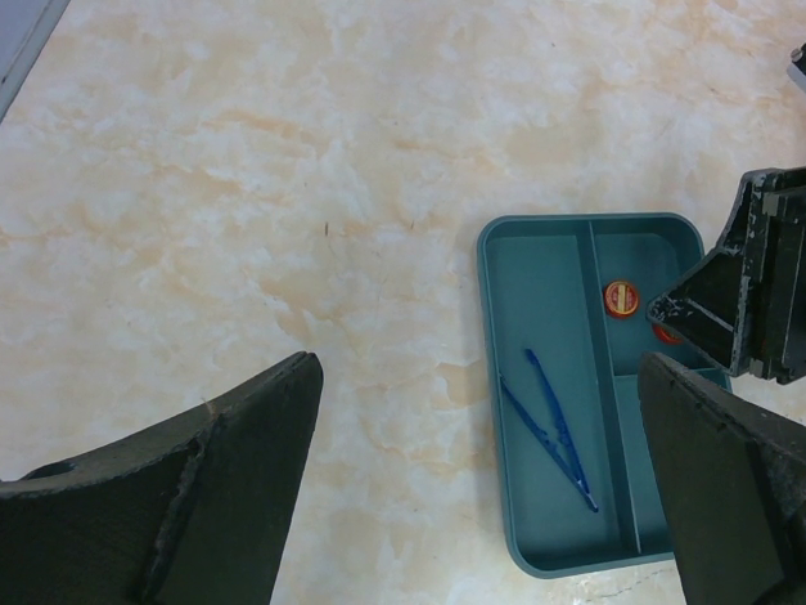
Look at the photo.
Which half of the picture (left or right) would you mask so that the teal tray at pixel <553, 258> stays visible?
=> left
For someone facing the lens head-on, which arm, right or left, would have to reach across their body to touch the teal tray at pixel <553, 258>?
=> right
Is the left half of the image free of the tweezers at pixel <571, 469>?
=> yes
